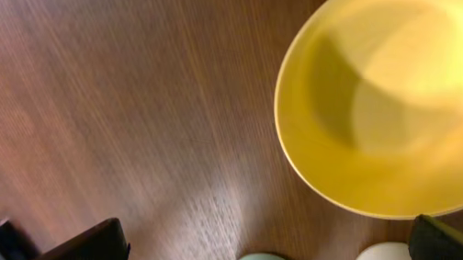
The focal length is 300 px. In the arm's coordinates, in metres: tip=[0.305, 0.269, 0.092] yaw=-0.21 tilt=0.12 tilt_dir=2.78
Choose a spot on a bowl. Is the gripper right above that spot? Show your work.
Bowl: pixel (420, 95)
Where the gripper would land: (286, 133)
Gap right in the image ~ 0.074 m
Gap up in the image ~ 0.017 m
Image right, in the arm's axes = (cos(yaw), sin(yaw)) = (cos(-0.21), sin(-0.21)) = (0.978, -0.208)
Image up, in the arm's axes = (-sin(yaw), cos(yaw)) = (0.208, 0.978)
Move = gap right * image right + gap up * image up = 0.074 * (0.978, -0.208) + 0.017 * (0.208, 0.978) = (0.076, 0.001) m
New position = tip + move = (0.305, 0.269) + (0.076, 0.001) = (0.381, 0.270) m
Length of the move = sqrt(0.076**2 + 0.001**2) = 0.076 m
Lined up (within 0.02 m)? 0.076 >= 0.02, so no
